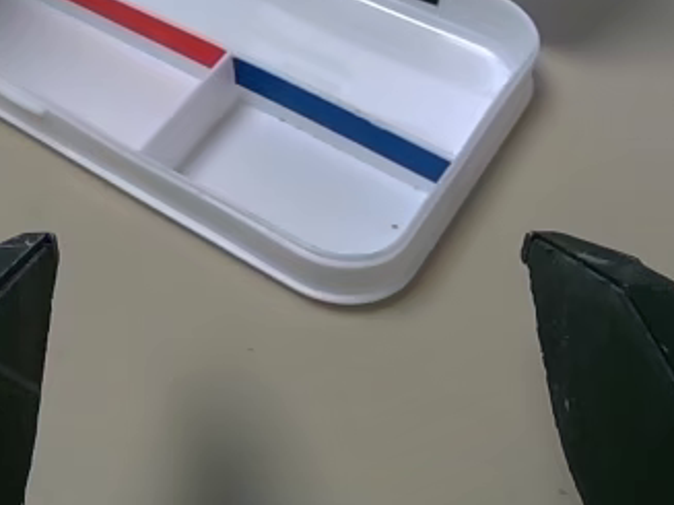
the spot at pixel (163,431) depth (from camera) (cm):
15.8
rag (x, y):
rag not visible
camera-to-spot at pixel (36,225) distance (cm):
18.2
